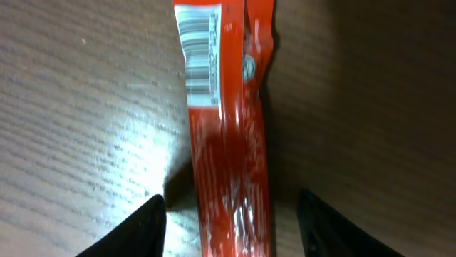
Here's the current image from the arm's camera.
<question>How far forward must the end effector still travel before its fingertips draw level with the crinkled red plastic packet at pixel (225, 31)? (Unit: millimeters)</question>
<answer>7 millimeters</answer>
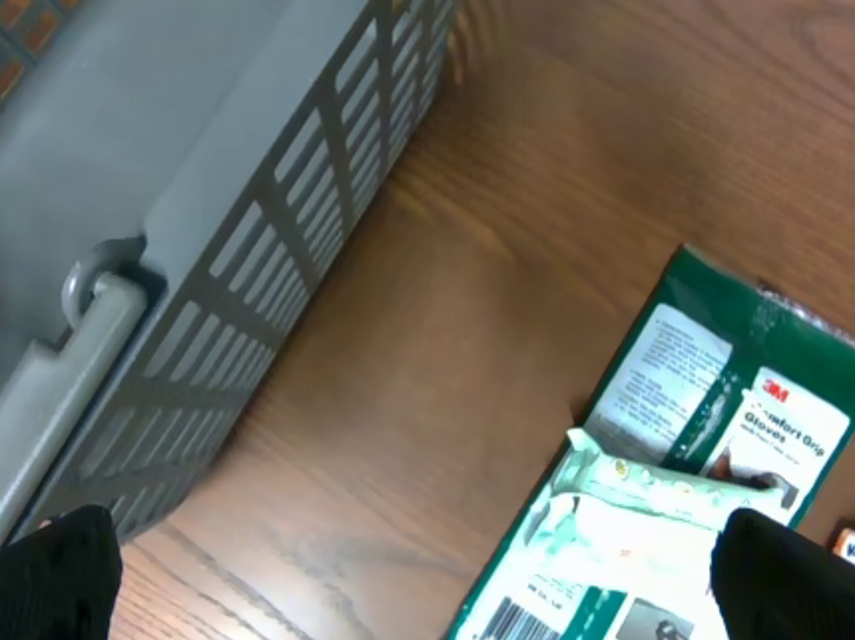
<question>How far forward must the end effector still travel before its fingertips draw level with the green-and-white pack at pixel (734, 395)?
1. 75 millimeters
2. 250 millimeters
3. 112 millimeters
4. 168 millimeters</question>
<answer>2. 250 millimeters</answer>
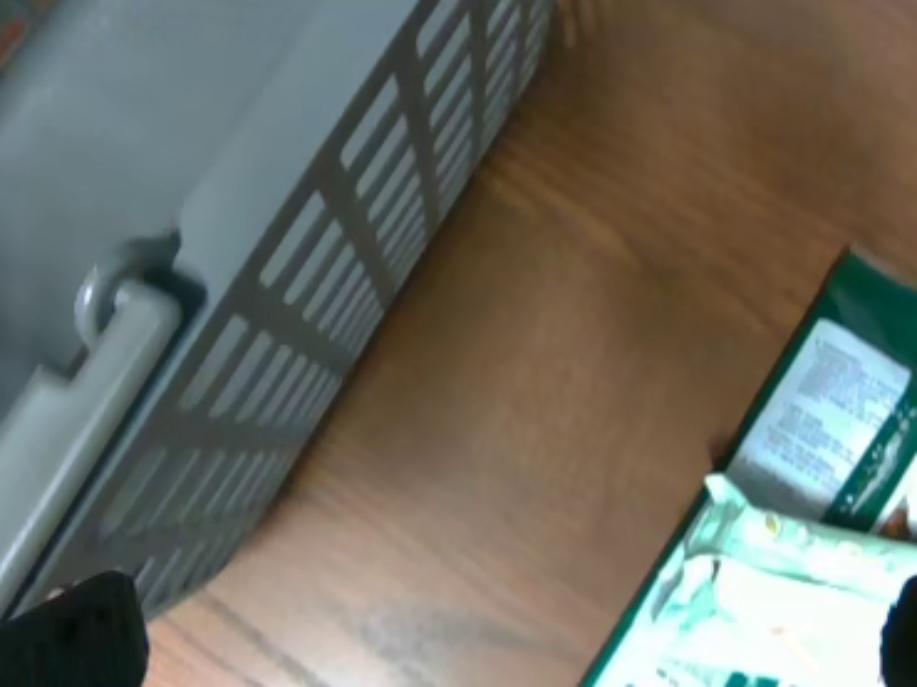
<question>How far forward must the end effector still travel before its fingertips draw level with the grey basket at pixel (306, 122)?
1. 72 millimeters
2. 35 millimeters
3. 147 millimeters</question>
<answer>1. 72 millimeters</answer>
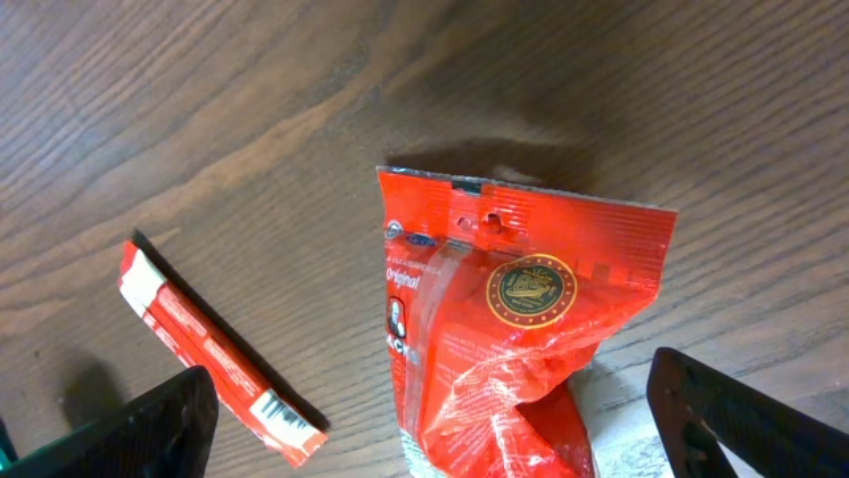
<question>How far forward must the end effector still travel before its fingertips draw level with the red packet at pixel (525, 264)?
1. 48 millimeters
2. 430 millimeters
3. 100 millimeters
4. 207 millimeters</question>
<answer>1. 48 millimeters</answer>
